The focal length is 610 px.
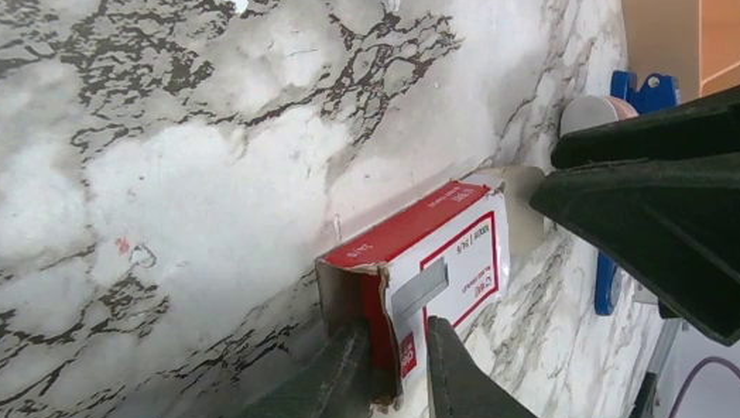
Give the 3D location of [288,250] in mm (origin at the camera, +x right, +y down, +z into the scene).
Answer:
(-17, 9, 135)

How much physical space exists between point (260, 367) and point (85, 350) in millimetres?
40

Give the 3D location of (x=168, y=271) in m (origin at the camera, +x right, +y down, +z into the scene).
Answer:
(-0.035, 0.011, 0.109)

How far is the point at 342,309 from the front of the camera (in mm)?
145

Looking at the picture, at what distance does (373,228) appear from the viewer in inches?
6.30

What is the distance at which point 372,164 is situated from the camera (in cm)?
15.7

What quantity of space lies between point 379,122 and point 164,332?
0.08 m

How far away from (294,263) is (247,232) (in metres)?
0.02

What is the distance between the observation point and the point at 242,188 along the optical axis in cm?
12.2

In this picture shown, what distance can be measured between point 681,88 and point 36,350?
389mm

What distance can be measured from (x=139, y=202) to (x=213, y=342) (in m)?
0.03

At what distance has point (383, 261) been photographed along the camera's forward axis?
0.463 ft

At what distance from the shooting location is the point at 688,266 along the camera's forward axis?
191 millimetres

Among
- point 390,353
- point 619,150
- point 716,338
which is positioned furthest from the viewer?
point 619,150

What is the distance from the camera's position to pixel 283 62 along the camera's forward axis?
0.420ft

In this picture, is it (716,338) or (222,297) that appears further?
(716,338)

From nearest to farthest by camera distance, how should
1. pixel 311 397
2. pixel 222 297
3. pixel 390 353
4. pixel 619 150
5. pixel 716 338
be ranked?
pixel 311 397 → pixel 222 297 → pixel 390 353 → pixel 716 338 → pixel 619 150

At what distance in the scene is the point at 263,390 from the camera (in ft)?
0.43

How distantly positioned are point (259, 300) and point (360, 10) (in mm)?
71

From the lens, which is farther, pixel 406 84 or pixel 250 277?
pixel 406 84

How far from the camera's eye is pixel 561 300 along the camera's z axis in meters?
0.31

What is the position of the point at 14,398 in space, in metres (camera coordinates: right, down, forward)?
(-0.050, 0.027, 0.090)

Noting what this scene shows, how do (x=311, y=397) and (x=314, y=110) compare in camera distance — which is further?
(x=314, y=110)
